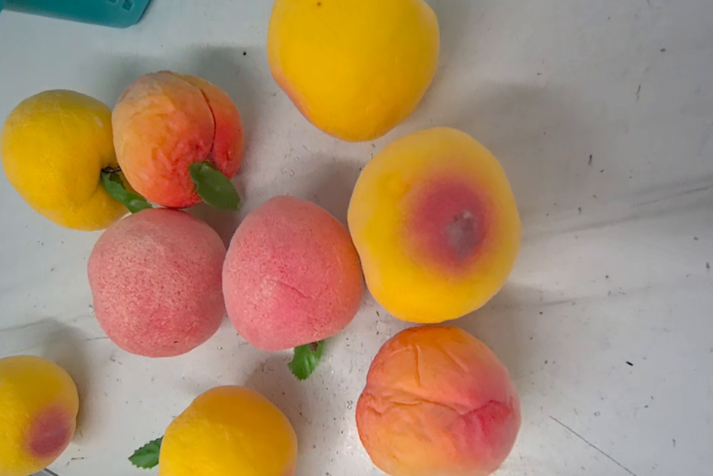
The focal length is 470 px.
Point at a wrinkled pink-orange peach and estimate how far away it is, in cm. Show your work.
Position in the image: (293, 283)
Edges: (269, 200), (309, 343)
Apparent size = √((309 − 269)² + (343 − 200)²) = 148 px
Physical size ≈ 6.7 cm
Distance from the camera = focal length × physical size / apparent size = 470 × 6.7 / 148 = 21.3 cm
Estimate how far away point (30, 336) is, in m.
0.387
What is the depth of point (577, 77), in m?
0.218
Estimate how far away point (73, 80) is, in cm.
34.7
